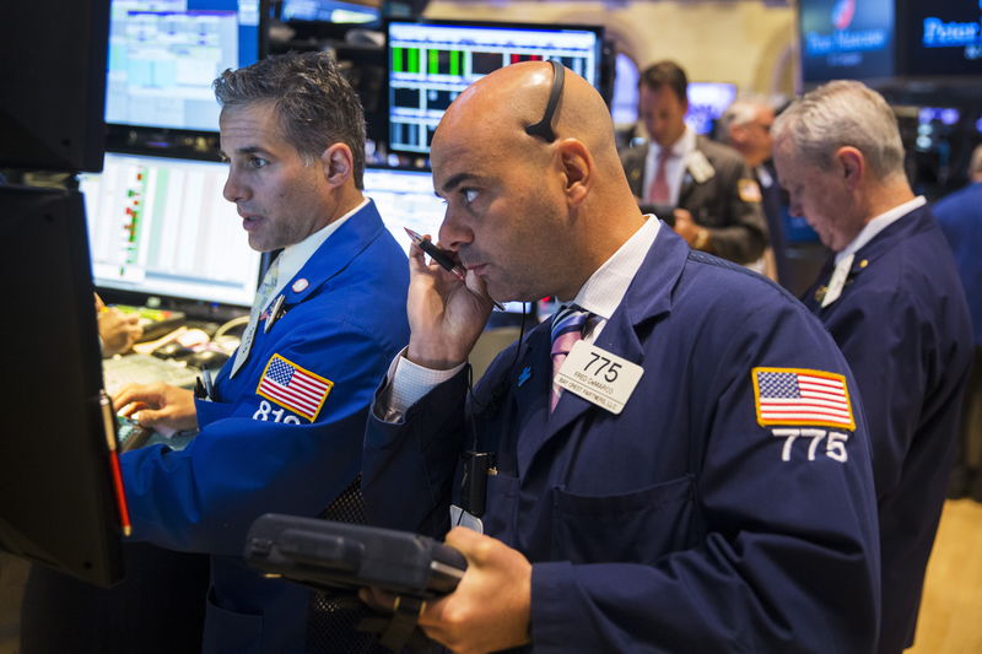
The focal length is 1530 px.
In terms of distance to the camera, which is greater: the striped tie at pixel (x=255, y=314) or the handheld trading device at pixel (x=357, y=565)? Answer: The striped tie.
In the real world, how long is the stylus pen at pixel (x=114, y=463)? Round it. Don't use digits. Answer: Fifteen centimetres.
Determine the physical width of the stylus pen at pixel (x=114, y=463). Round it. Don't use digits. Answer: One centimetre.
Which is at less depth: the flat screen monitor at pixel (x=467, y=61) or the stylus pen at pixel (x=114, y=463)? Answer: The stylus pen.
